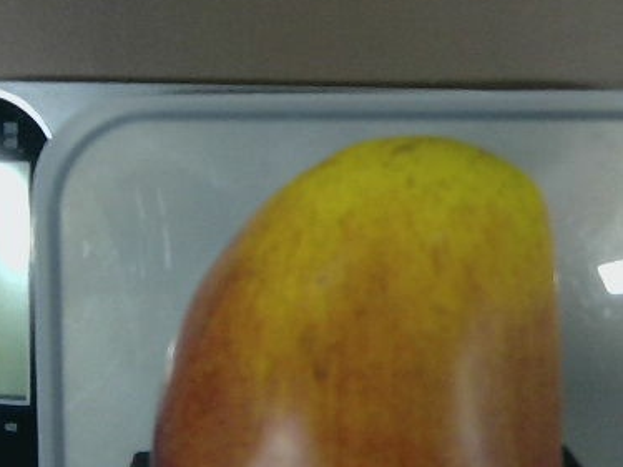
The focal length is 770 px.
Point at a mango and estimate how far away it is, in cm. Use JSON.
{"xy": [358, 437], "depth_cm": 12.7}
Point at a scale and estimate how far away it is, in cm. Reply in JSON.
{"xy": [34, 226], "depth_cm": 18.3}
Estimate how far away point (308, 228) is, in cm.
14.3
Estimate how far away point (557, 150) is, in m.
0.17
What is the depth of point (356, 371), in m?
0.13
